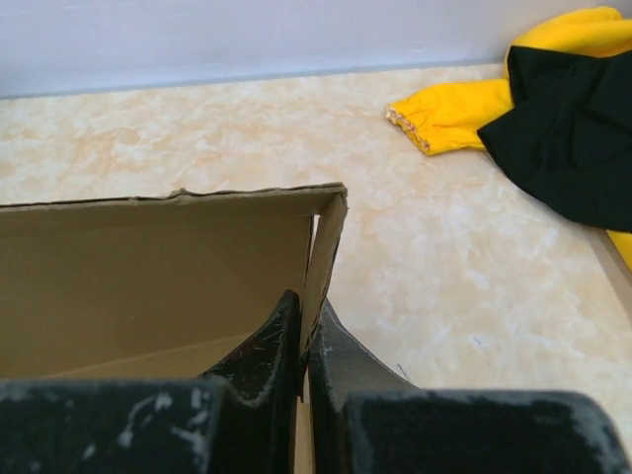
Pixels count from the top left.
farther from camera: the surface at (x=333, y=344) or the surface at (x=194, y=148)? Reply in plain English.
The surface at (x=194, y=148) is deeper.

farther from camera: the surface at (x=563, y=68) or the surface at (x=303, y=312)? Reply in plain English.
The surface at (x=563, y=68) is deeper.

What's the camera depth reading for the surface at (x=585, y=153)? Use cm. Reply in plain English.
41.3 cm from the camera.

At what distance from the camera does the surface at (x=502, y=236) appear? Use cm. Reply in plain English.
Roughly 39.8 cm.

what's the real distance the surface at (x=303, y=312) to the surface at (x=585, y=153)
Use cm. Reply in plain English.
40.6 cm or so.

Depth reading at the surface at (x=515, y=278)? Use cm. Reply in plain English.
It's about 37.5 cm away.

